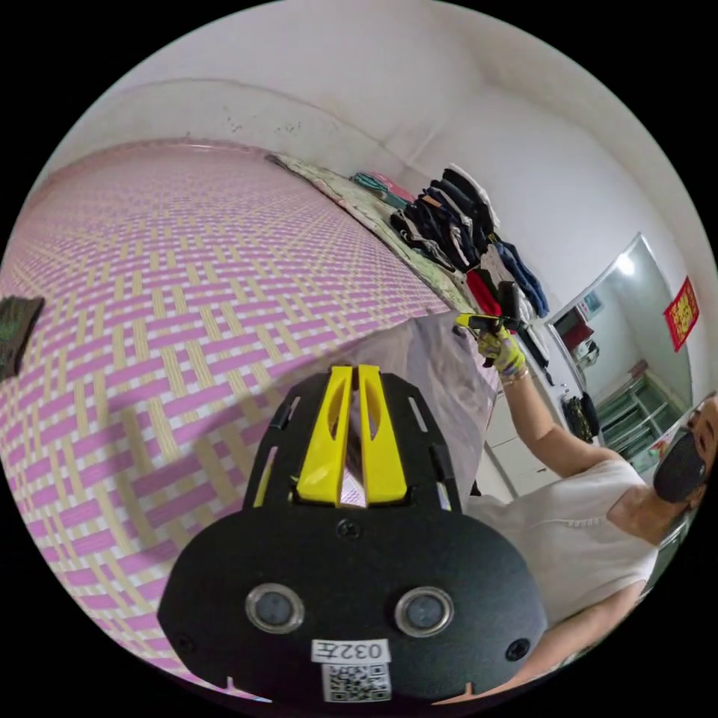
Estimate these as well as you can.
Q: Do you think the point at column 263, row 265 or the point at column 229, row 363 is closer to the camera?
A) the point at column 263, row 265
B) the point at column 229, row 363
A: B) the point at column 229, row 363
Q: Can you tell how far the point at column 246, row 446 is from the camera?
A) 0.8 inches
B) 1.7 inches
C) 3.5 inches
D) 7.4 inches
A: D) 7.4 inches
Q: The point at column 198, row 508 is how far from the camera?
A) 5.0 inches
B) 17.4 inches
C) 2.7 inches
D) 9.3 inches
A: A) 5.0 inches
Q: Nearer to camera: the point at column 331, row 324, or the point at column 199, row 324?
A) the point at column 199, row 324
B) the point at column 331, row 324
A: A) the point at column 199, row 324
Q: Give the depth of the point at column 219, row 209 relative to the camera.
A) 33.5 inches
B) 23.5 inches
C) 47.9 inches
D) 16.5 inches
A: D) 16.5 inches
